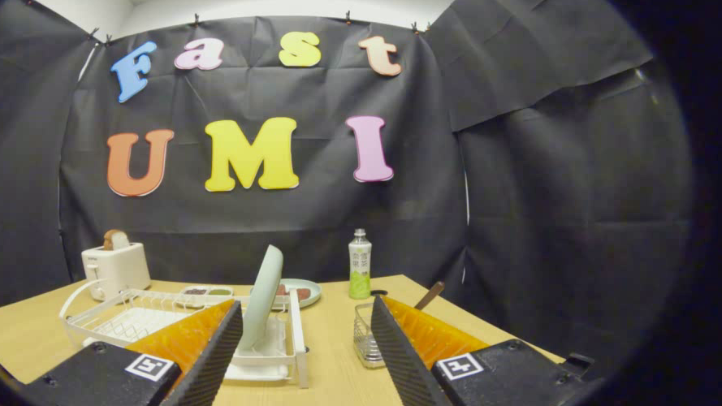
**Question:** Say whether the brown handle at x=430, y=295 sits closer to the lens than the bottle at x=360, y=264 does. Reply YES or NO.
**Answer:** YES

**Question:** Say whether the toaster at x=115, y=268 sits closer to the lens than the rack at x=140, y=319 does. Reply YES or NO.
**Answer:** NO

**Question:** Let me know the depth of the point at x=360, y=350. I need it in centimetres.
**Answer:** ~34.4 cm

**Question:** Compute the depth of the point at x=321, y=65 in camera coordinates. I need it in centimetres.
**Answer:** ~100.4 cm

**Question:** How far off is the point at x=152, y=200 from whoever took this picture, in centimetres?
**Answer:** ~74.0 cm

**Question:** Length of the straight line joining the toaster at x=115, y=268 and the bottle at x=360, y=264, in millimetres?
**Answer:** ~651 mm

